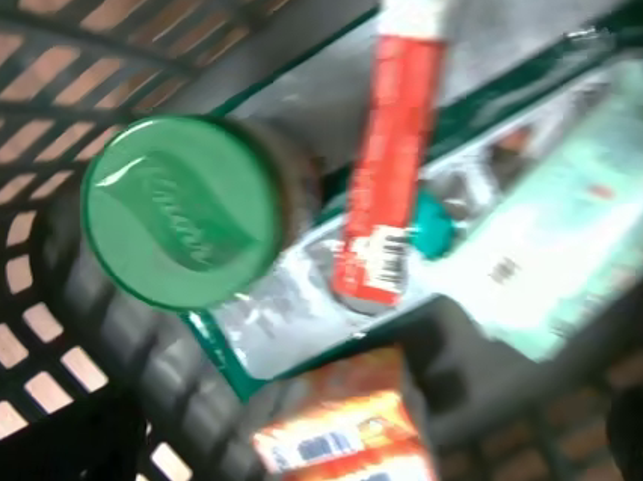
How much left-right adjustment before the fingers are lined up with the basket at pixel (46, 61)? Round it. Say it as you would aloud.
Answer:
left: ten centimetres
Question for the scene: gripper goes 20 centimetres ahead in its facing direction — is the basket at pixel (46, 61) still beyond it? Reply YES or NO.
Answer:
NO
Robot, how far up or down in your own frame do you need to shift to line up with the basket at pixel (46, 61)? Round it. Say it as you would aloud.
Answer:
up: five centimetres
